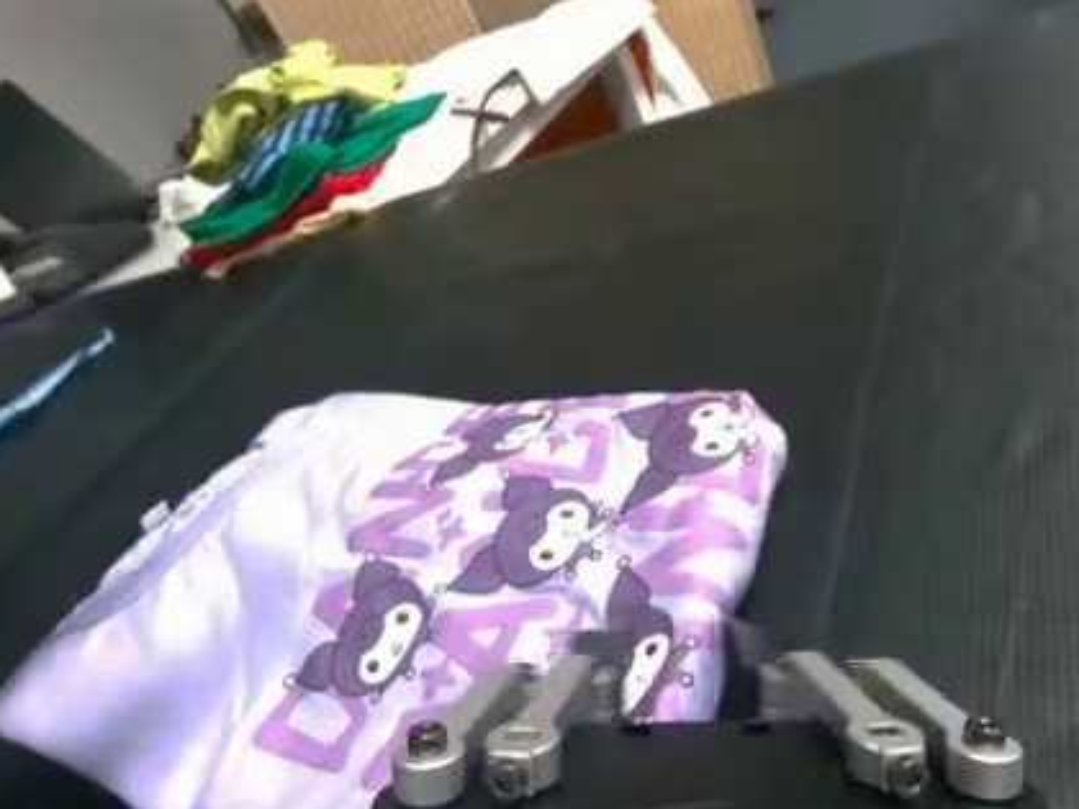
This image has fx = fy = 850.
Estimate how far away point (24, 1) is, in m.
3.406
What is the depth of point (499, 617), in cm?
24.3
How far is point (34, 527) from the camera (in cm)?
56.9
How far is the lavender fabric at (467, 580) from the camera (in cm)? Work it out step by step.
Physical size: about 23.9 cm
Opposite edges: (97, 780), (766, 419)
Size in pixels = sqrt((766 - 97)^2 + (780 - 419)^2) = 760 px
Distance = focal length * physical size / size in pixels = 850 * 23.9 / 760 = 26.7 cm
